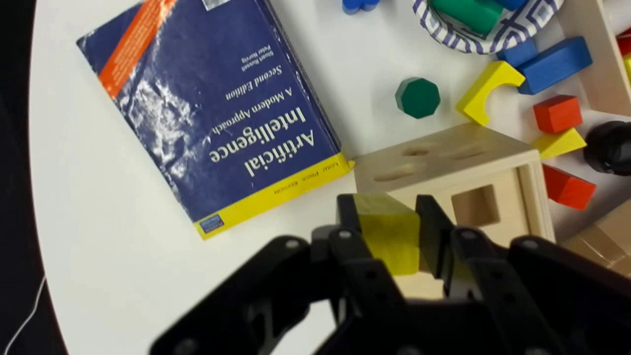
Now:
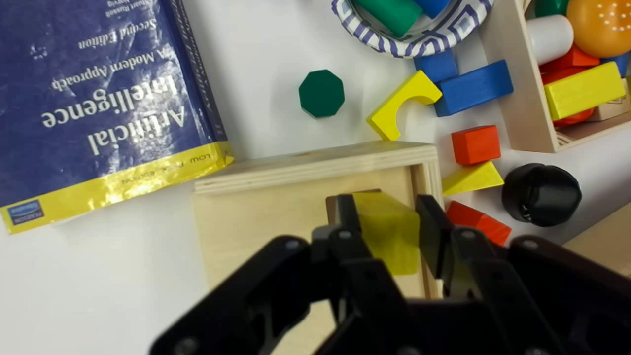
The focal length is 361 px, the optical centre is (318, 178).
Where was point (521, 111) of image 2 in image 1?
[601, 81]
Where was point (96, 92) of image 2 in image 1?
[245, 130]
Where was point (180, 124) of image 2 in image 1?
[311, 143]
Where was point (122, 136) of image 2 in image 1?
[269, 159]
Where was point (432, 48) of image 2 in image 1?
[514, 41]
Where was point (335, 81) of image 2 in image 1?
[432, 88]
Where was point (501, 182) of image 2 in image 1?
[583, 144]
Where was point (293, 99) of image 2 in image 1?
[391, 102]
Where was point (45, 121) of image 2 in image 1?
[212, 157]
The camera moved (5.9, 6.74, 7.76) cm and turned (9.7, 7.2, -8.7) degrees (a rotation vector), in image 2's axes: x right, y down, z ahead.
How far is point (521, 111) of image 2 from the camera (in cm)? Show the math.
Match in image 1: (601, 81)
Lens distortion: small
Without the rotation = (601, 81) rotated by (-9.7, -7.2, 8.7) degrees = (535, 185)
Shift in y = 185 − 111 = 74 px
Pixels from centre = 185 − 178 = 7 px
Depth = (focal length × move down − pixels from centre × move ahead) / shift = (361 × 6.74 − 7 × 7.76) / 74 = (2433.14 − 54.32) / 74 = 2378.82 / 74 = 32.1 cm
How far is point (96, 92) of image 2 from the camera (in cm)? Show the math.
Match in image 1: (245, 130)
Lens distortion: small
Without the rotation = (245, 130) rotated by (-9.7, -7.2, 8.7) degrees = (201, 176)
Shift in x = 201 − 96 = 105 px
Pixels from centre = 201 − 318 = -117 px
Depth = (focal length × move right − pixels from centre × move ahead) / shift = (361 × 5.9 − (-117) × 7.76) / 105 = (2129.9 − (-907.92)) / 105 = 3037.82 / 105 = 28.9 cm
